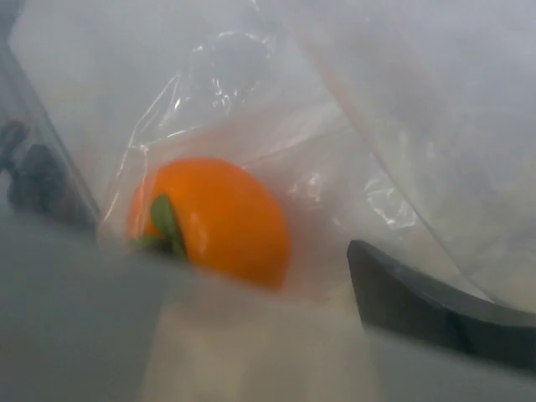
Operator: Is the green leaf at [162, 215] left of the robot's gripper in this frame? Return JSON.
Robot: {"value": true}
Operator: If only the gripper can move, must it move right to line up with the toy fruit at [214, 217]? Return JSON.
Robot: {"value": false}
